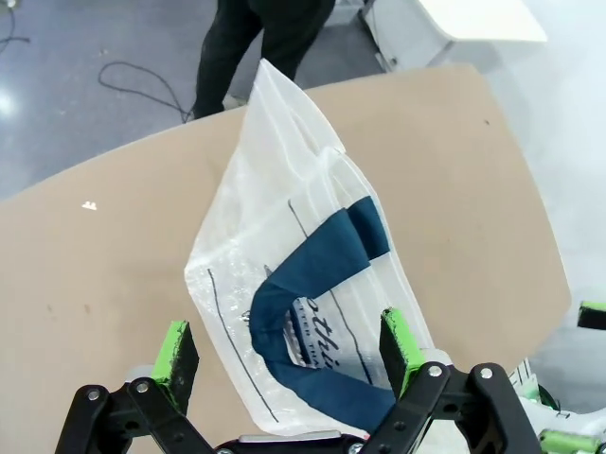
closer one (the point at <458, 240>, the point at <94, 58>)	point at <458, 240>
lens-to-point at <40, 84> distance (cm)	121.2
the point at <129, 268> farther than the point at <509, 414> by (cm)	32.1
depth to the point at <531, 339> (cm)	53.1
camera range to the point at <71, 61> (cm)	127.1
estimated 3D distance, the point at <71, 61> to the point at <509, 414> (cm)	191.6
